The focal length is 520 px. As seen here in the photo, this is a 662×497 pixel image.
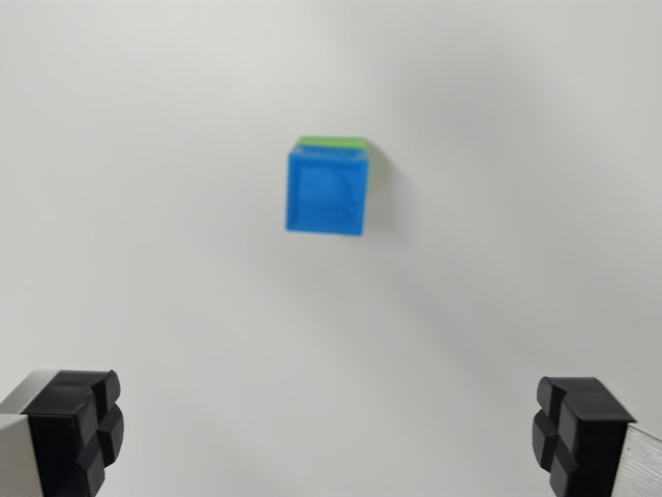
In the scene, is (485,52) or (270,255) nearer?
(485,52)

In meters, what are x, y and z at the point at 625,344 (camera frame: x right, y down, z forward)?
(0.275, 0.090, 0.507)

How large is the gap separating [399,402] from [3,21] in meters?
0.483

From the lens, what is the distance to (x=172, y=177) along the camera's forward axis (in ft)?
1.511

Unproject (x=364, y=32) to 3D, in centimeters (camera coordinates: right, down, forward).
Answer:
(2.0, -17.7, 42.8)

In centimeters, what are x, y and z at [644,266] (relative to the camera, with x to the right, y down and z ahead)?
(28.1, 1.5, 48.5)

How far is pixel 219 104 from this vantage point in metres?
0.444

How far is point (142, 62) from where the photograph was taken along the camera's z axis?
43.4cm

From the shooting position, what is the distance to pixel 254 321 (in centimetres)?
49.9

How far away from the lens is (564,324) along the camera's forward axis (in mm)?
502

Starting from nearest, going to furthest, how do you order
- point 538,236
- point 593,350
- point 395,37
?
point 395,37
point 538,236
point 593,350

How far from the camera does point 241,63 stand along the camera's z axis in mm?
435

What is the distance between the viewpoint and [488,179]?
1.519 ft

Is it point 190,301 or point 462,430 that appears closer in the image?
point 190,301

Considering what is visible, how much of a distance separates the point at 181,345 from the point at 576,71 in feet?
1.401

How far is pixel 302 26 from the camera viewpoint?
42.7 cm

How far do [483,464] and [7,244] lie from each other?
0.506 m

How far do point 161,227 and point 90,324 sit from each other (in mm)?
120

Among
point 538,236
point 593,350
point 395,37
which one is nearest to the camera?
point 395,37

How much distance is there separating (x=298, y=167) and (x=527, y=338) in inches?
11.57

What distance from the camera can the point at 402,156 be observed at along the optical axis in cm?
45.7

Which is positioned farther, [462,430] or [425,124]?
[462,430]

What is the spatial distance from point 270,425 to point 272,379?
0.051 metres
